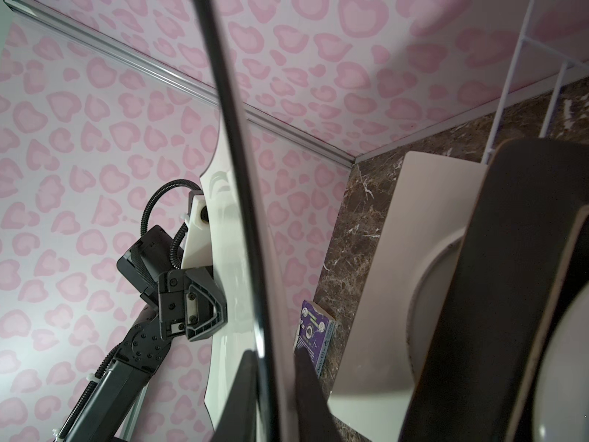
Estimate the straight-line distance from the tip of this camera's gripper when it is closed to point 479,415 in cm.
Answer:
11.7

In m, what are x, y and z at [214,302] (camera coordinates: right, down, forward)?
(-0.069, 0.065, 0.205)

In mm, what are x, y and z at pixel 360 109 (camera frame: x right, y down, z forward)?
(145, -235, 571)

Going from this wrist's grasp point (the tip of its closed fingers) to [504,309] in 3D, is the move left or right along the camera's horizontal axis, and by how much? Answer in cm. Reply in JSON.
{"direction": "right", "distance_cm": 11.6}

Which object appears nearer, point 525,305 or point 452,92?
point 525,305

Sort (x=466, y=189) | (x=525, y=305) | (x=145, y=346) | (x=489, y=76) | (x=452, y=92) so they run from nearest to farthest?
(x=525, y=305) < (x=466, y=189) < (x=145, y=346) < (x=489, y=76) < (x=452, y=92)

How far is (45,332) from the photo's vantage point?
0.580 meters

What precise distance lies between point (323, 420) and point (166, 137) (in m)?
0.753

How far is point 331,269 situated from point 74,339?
27.96 inches

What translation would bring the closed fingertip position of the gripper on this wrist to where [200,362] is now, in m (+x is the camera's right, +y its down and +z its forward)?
(-0.267, 0.336, 0.604)

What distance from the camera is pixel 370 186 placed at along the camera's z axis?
652 mm

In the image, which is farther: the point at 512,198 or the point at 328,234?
the point at 328,234

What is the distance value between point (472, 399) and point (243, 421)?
13.4 centimetres

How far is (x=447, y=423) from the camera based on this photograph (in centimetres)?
13.8

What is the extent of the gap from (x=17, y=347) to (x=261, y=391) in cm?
89.0

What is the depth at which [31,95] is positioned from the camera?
1.841 ft

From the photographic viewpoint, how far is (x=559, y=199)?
13.5cm

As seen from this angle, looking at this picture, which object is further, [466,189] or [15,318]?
[15,318]

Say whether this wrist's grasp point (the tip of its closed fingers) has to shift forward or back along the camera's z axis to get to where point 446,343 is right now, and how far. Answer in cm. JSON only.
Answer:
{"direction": "forward", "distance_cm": 5.0}

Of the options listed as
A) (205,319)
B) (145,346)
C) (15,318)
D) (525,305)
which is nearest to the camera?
(525,305)

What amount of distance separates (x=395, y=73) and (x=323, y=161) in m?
0.382

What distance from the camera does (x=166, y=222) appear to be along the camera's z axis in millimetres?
668

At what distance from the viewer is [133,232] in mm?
642

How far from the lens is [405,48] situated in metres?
0.396

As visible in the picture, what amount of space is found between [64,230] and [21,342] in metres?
0.284

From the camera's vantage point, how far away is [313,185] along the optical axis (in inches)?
31.76

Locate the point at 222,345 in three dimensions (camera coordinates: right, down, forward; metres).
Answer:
(-0.064, 0.102, 0.212)
